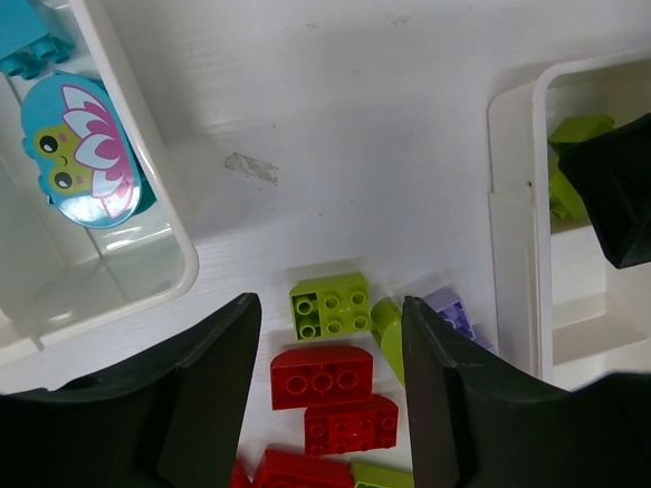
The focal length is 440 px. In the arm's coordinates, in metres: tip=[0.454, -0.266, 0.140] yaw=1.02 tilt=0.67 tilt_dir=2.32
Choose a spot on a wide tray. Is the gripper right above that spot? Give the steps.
Wide tray: at (180, 232)
Where the gripper would land: (291, 237)
Offset right in the image ≈ -0.048 m
Offset up in the image ≈ 0.021 m
Image right, in the arm's axes = (cos(yaw), sin(yaw)) = (cos(1.02), sin(1.02)) = (0.523, 0.852)
Image up, in the arm's axes = (-sin(yaw), cos(yaw)) = (-0.852, 0.523)
Move = offset right · image right + offset up · image up = -0.048 · (0.523, 0.852) + 0.021 · (-0.852, 0.523) = (-0.043, -0.030) m
New position = tip + move = (0.454, -0.266) + (-0.043, -0.030) = (0.411, -0.296) m
Length of the move = √((-0.043)² + (-0.030)²) = 0.052 m
Lined up (within 0.02 m)? 0.052 ≥ 0.02, so no
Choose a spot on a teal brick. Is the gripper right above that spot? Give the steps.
Teal brick: at (24, 36)
Where the gripper would land: (291, 237)
Offset right in the image ≈ -0.115 m
Offset up in the image ≈ 0.097 m
Image right, in the arm's axes = (cos(yaw), sin(yaw)) = (cos(1.02), sin(1.02)) = (0.523, 0.852)
Image up, in the arm's axes = (-sin(yaw), cos(yaw)) = (-0.852, 0.523)
Move = offset right · image right + offset up · image up = -0.115 · (0.523, 0.852) + 0.097 · (-0.852, 0.523) = (-0.143, -0.047) m
New position = tip + move = (0.454, -0.266) + (-0.143, -0.047) = (0.311, -0.313) m
Length of the move = √((-0.143)² + (-0.047)²) = 0.151 m
Lined up (within 0.02 m)? 0.151 ≥ 0.02, so no
